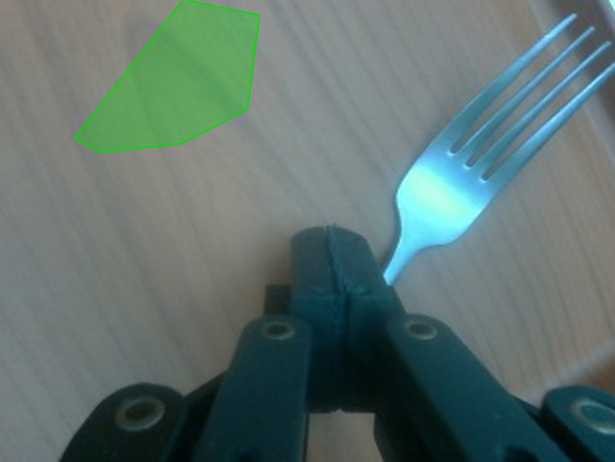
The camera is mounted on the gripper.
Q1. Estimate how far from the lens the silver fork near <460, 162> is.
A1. 124 millimetres.

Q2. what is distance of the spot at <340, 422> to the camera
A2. 97 millimetres.

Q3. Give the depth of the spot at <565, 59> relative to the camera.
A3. 129 millimetres.

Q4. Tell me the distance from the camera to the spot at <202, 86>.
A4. 112 millimetres.

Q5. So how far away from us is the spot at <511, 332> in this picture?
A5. 124 millimetres.

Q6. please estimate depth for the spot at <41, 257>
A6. 103 millimetres.

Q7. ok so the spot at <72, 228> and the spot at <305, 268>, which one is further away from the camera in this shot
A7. The spot at <72, 228>.

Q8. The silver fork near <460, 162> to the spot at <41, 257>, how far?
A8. 117 millimetres.

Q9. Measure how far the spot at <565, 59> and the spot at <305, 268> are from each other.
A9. 107 millimetres.

